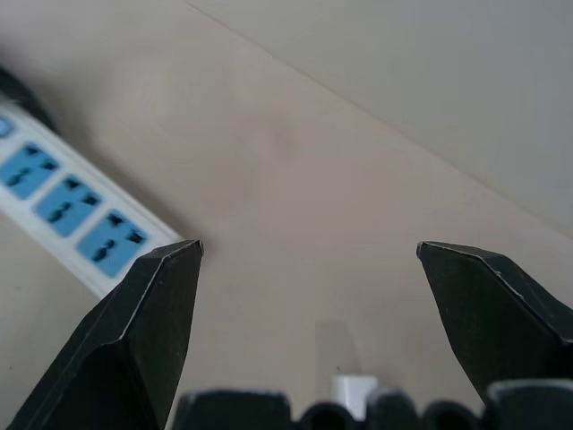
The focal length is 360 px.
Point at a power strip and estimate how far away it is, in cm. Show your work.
Position in the image: (56, 196)
Edge pixels: (34, 238), (93, 165)
Span in pixels = sqrt((93 - 34)^2 + (238 - 165)^2) = 94 px
Physical span: about 6.3 cm
Distance = focal length * physical span / span in pixels = 360 * 6.3 / 94 = 24.1 cm
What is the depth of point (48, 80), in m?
0.296
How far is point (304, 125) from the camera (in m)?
0.308
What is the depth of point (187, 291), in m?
0.091
